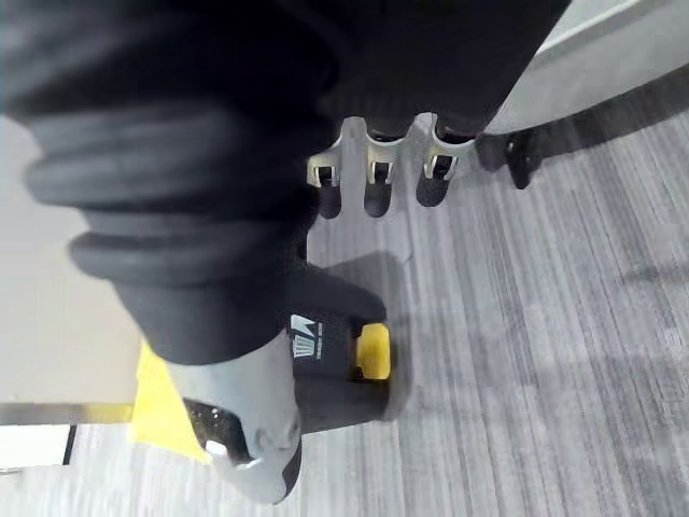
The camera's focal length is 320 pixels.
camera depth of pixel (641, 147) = 53.1 cm
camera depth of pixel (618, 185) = 53.9 cm
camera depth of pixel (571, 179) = 59.1 cm
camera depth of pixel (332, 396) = 57.9 cm
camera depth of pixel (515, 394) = 56.0 cm
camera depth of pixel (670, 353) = 44.5 cm
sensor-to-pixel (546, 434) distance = 51.4 cm
